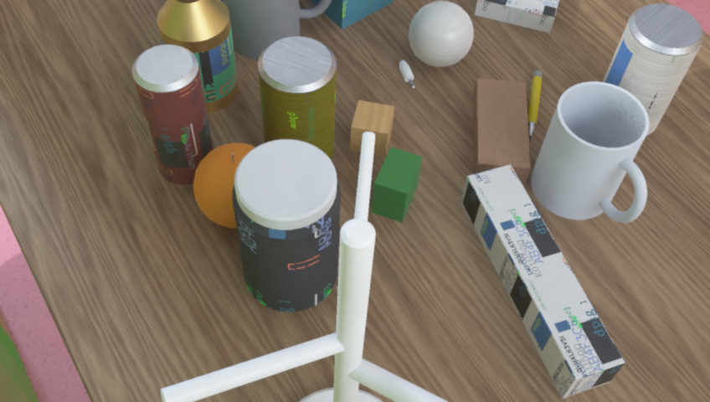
The box located at column 501, row 126 is farther from the camera than the can located at column 298, row 92 by 4.4 in.
By my estimate, the pen located at column 534, row 101 is 31.1 in from the camera.
From the viewpoint of this photo, the spot at column 563, row 269 is 25.3 in away.
